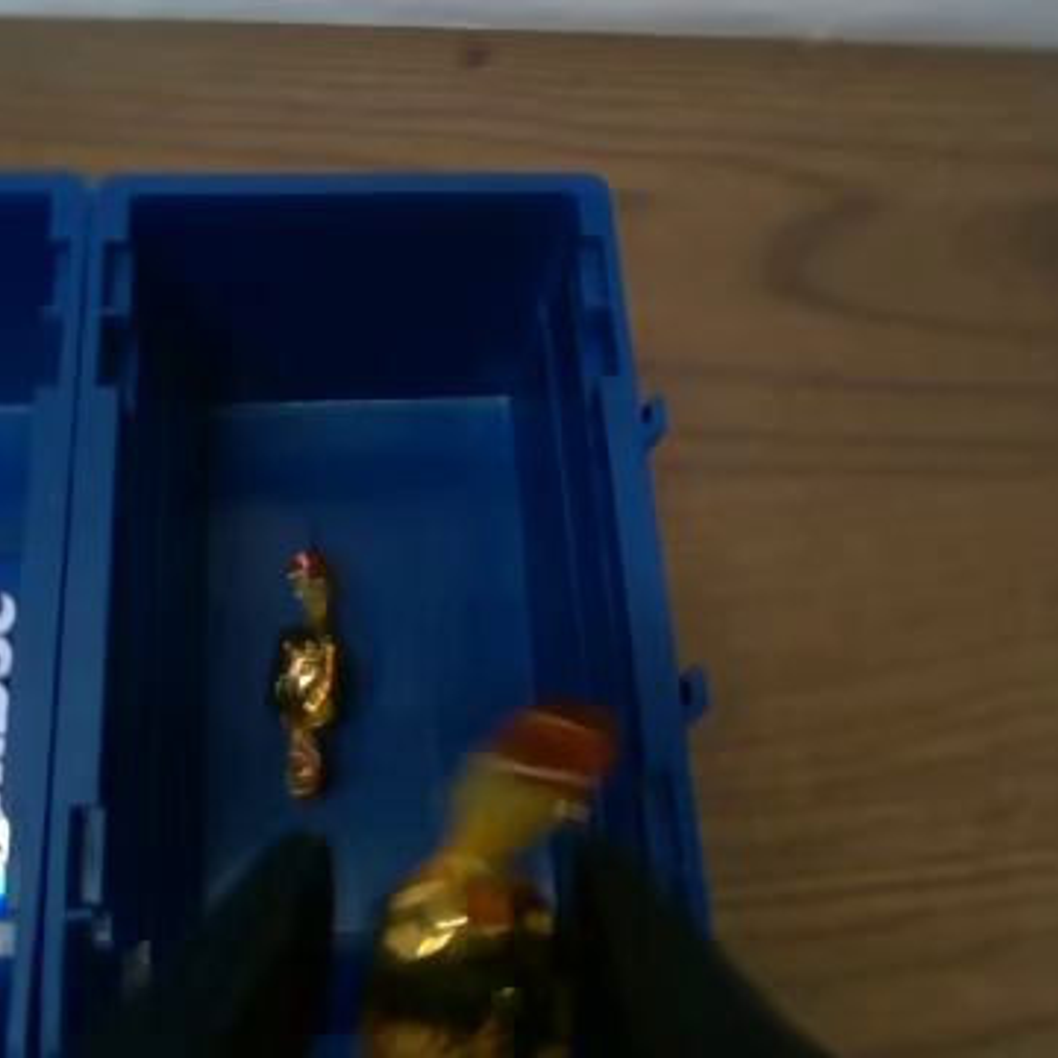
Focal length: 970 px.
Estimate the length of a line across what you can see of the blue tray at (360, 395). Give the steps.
True size ≈ 9.7 cm
Edge pixels: (67, 616), (666, 607)
Apparent size = √((666 - 67)² + (616 - 607)²) = 599 px
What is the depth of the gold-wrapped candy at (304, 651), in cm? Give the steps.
True size ≈ 5.8 cm
Edge pixels: (304, 551), (304, 797)
Apparent size = 797 - 551 = 246 px
Distance = focal length × true size / apparent size = 970 × 5.8 / 246 = 22.9 cm
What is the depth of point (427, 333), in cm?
22.9
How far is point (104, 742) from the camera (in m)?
0.14
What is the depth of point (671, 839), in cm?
15.1
